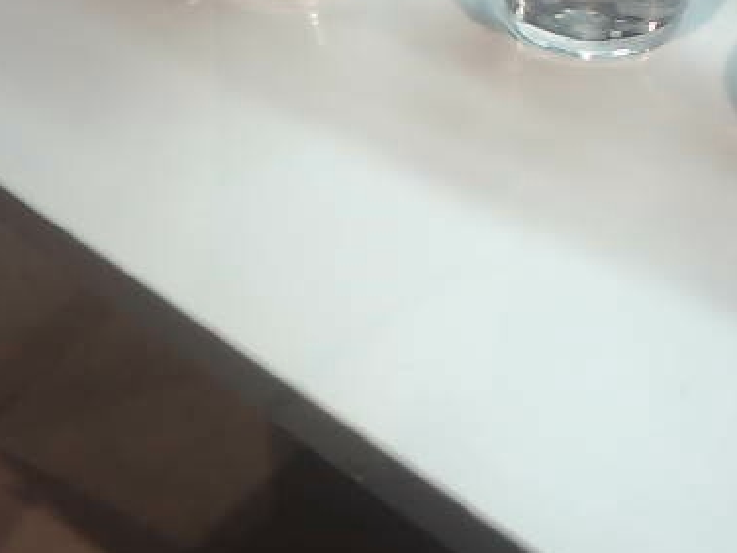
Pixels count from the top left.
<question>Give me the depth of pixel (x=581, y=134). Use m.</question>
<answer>0.276 m</answer>
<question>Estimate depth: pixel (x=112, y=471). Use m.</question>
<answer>1.118 m</answer>
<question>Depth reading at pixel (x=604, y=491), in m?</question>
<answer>0.189 m</answer>
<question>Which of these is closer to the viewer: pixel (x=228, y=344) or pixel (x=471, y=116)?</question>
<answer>Pixel (x=228, y=344)</answer>
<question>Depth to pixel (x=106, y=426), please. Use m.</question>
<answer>1.168 m</answer>
